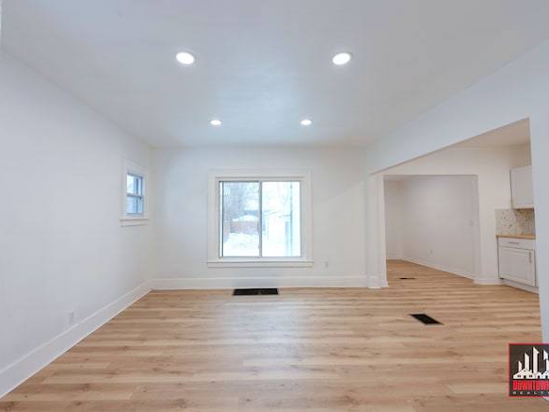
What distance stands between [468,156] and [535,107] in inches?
137

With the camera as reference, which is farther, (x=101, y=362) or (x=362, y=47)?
(x=101, y=362)

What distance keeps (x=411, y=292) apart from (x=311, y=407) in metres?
3.28

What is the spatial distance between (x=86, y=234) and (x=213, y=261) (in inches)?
82.7

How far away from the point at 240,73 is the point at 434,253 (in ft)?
21.2

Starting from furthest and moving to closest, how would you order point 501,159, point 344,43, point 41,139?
point 501,159
point 41,139
point 344,43

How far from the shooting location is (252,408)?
1703mm

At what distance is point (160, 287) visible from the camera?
4.37 m

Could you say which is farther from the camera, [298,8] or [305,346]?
[305,346]

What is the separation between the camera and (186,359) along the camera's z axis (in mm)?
2254

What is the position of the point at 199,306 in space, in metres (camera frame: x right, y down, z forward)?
(-1.07, 1.42, 3.56)

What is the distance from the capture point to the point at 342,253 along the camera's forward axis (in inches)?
181

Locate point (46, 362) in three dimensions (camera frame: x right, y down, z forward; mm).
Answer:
(-1978, 1355, 2151)

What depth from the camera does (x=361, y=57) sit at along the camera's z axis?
197cm

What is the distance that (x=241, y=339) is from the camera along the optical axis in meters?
2.62

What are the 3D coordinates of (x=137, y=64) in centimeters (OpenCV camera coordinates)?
(-110, -113, 200)

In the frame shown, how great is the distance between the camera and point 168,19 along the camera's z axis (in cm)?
154

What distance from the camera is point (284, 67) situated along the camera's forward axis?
2075 millimetres

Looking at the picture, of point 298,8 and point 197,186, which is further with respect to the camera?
point 197,186

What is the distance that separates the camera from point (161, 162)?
4466mm

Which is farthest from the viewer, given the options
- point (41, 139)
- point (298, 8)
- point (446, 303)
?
point (446, 303)

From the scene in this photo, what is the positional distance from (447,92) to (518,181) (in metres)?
3.56

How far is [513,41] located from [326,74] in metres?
1.28
